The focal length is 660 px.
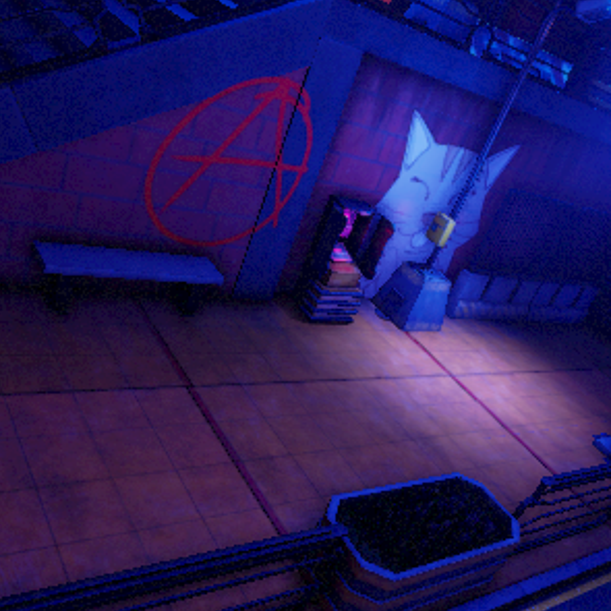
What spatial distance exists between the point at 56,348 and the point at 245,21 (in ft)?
15.3

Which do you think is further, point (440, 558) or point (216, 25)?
point (216, 25)

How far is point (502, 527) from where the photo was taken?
6747 millimetres

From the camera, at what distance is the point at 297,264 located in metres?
11.7

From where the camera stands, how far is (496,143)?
12561mm

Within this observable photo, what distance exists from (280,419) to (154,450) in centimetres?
186

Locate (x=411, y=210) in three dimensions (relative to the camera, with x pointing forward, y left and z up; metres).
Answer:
(12.37, -1.98, 1.71)

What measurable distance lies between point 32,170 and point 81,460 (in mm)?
3771

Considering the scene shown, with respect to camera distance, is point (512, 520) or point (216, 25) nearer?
point (512, 520)

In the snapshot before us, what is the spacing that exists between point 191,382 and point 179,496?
6.80ft

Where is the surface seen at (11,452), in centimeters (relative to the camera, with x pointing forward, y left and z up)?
(640, 281, -143)

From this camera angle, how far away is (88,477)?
6439 millimetres

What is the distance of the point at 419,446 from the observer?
29.5 ft

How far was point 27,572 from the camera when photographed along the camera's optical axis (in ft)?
17.4

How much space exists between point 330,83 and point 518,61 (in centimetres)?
484

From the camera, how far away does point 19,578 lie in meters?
5.23

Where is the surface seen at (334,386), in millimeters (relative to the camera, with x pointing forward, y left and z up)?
(9630, -445, -1212)

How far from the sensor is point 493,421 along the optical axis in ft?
34.2

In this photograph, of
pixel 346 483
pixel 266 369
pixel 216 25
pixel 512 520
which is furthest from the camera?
pixel 266 369

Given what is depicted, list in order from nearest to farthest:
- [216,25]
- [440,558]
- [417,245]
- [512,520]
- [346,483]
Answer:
1. [440,558]
2. [512,520]
3. [346,483]
4. [216,25]
5. [417,245]

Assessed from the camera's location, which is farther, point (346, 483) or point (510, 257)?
point (510, 257)

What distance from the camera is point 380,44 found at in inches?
387

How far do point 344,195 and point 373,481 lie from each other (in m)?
5.27
